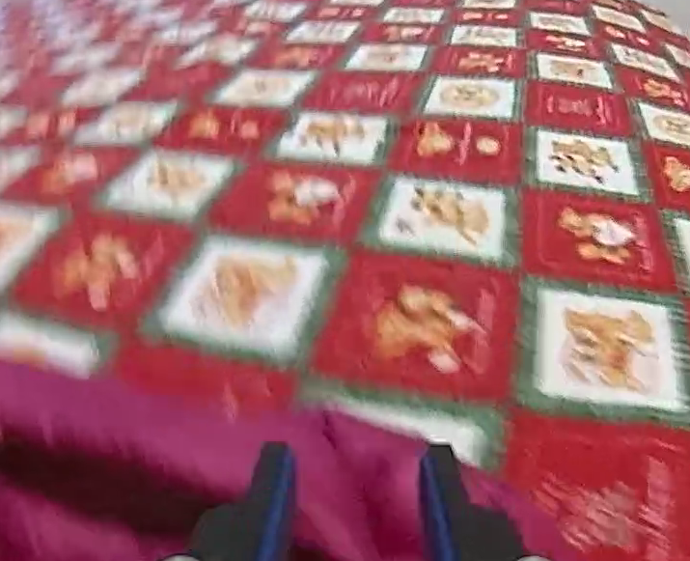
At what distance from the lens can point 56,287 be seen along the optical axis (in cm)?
32.3

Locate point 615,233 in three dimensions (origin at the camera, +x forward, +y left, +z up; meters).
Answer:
(0.348, -0.171, 0.032)

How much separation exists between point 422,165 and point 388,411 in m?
0.216

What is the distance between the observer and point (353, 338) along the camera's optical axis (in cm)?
29.0

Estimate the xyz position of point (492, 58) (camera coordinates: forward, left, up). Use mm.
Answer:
(577, -153, 234)

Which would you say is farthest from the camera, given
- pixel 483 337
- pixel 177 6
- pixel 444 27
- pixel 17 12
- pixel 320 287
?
pixel 17 12

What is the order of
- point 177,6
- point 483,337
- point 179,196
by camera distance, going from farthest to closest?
point 177,6
point 179,196
point 483,337

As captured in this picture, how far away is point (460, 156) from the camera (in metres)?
0.425

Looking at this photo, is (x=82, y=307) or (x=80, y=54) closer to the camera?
(x=82, y=307)

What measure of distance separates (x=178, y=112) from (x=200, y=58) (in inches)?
6.04

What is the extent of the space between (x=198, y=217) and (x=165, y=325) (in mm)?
97

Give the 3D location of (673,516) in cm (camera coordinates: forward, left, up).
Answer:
(20.2, -13.5, -9.5)

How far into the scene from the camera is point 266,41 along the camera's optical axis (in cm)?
65.9

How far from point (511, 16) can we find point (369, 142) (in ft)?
1.382

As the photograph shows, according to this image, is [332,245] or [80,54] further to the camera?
[80,54]

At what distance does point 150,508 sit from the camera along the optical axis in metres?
0.193

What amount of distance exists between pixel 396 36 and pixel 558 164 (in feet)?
1.082

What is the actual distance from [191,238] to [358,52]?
0.357 metres

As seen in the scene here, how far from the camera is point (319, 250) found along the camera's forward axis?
0.343 meters

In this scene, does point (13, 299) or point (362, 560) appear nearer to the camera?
point (362, 560)

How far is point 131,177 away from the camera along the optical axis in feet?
1.368

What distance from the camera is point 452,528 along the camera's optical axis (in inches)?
3.34

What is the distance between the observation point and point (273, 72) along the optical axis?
22.61 inches
